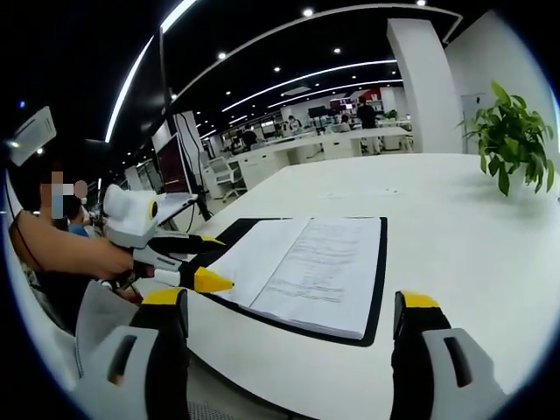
Operator: In terms of depth, which comes first from the camera: the spot at pixel (385, 80) or the spot at pixel (314, 68)? Answer in a sentence.
Robot: Of the spot at pixel (385, 80) and the spot at pixel (314, 68), nearest the camera position is the spot at pixel (314, 68).
Operator: In terms of depth, which comes first from the camera: the spot at pixel (211, 255) or the spot at pixel (226, 227)? Answer in a sentence.
Robot: Of the spot at pixel (211, 255) and the spot at pixel (226, 227), nearest the camera position is the spot at pixel (211, 255).
Operator: In terms of depth, which comes first from the camera: the spot at pixel (290, 367) or the spot at pixel (385, 197)? Answer in a sentence.
Robot: Of the spot at pixel (290, 367) and the spot at pixel (385, 197), nearest the camera position is the spot at pixel (290, 367).
Operator: What's the distance to the spot at pixel (150, 305) from the camera position? Answer in a sentence.
Robot: The distance from the camera to the spot at pixel (150, 305) is 2.6 in.
Operator: In three-dimensional space, how far apart are the spot at pixel (385, 197) and the spot at pixel (290, 367)? Answer in a sentence.
Robot: Between the spot at pixel (385, 197) and the spot at pixel (290, 367), the distance is 20.1 in.
